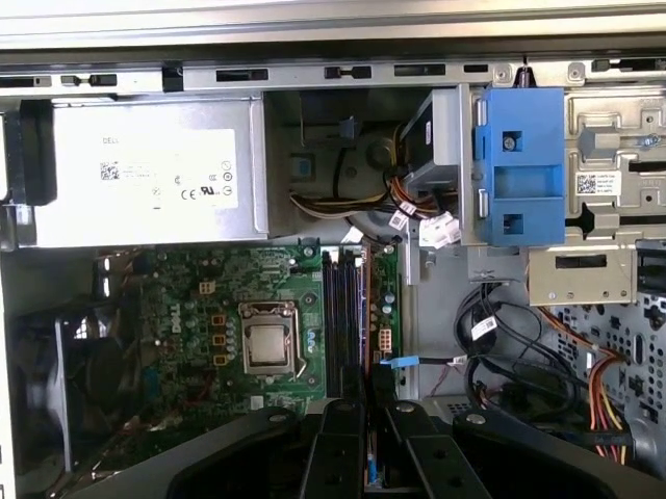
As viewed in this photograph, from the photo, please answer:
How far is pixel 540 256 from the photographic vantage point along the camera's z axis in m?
0.23

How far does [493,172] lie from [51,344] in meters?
0.27

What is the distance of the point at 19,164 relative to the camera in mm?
212

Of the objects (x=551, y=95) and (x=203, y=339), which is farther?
(x=203, y=339)

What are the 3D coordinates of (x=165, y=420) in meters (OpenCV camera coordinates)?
(-0.155, 0.154, 0.378)

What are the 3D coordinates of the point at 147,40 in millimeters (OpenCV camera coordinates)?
(-94, -108, 206)

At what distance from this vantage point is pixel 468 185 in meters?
0.22

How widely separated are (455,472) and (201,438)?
0.06 metres

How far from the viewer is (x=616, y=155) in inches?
8.70

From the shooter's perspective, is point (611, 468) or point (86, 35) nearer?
point (611, 468)

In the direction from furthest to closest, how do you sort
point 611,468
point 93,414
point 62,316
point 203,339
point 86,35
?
point 203,339 > point 93,414 > point 62,316 > point 86,35 > point 611,468

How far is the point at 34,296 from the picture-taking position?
0.782 ft

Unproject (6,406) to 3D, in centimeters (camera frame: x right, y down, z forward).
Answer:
(-17.4, 8.1, 21.6)

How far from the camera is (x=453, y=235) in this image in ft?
0.82

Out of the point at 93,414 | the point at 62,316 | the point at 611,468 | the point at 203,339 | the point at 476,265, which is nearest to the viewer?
the point at 611,468

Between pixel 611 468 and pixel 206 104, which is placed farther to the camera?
pixel 206 104

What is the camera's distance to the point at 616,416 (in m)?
0.25

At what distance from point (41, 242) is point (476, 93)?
251 mm

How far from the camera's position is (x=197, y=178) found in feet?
0.73

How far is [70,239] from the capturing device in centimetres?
22.6

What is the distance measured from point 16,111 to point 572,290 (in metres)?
0.31

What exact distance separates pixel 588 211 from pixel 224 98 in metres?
0.21

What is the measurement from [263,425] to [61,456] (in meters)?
0.23
